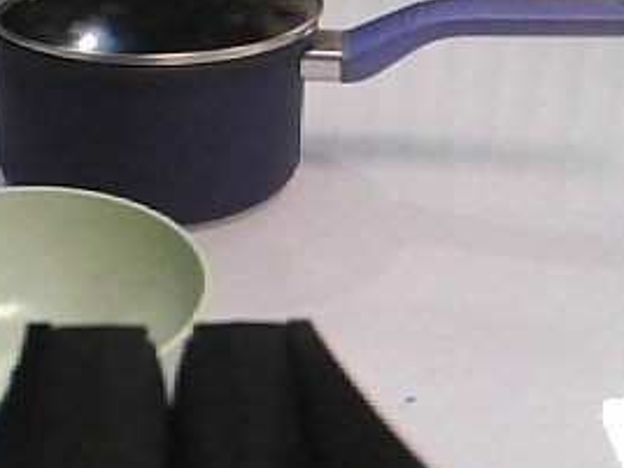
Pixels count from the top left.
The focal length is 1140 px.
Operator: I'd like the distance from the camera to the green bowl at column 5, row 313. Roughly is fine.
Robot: About 46cm
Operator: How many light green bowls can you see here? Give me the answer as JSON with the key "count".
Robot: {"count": 1}
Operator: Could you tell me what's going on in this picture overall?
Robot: Some cookware sits on a pale, glossy surface: a dark blue pot with a purplish-blue handle and a light green bowl in front of it. The black tips of a gripper reach in from the bottom edge, overlapping the bowl in the view.
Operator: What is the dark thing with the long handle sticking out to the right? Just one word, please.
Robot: Pot
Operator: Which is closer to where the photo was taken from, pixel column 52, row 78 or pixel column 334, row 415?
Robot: Pixel column 334, row 415
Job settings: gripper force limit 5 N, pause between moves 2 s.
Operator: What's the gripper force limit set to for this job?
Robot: The gripper force limit is set to 5 N.
